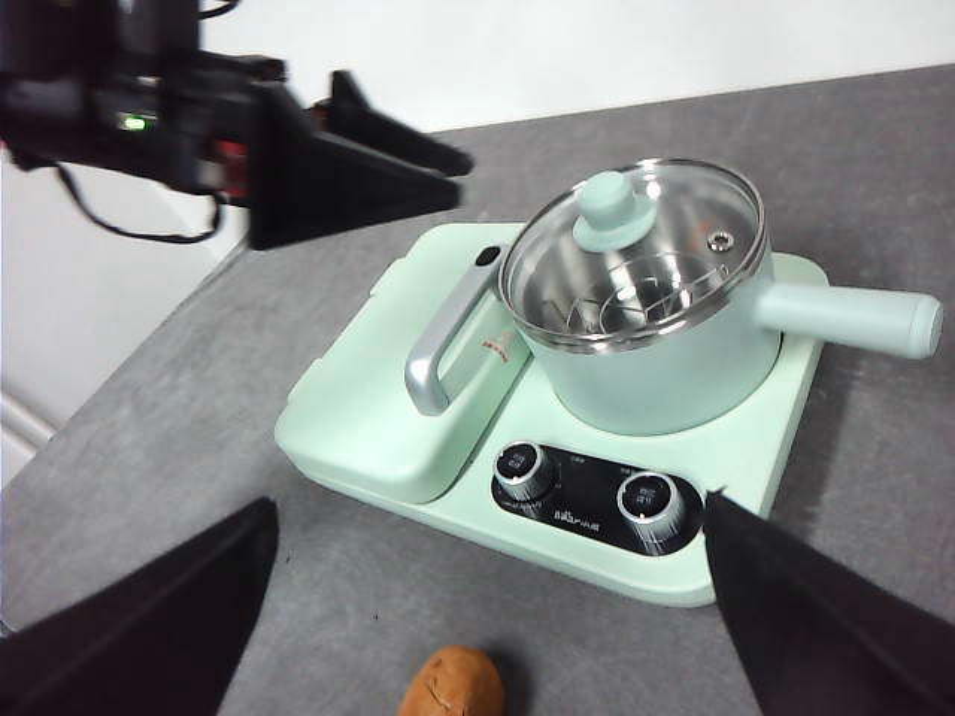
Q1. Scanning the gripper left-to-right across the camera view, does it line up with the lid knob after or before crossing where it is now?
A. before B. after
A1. B

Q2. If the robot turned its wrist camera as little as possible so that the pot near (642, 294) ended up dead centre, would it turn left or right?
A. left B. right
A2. B

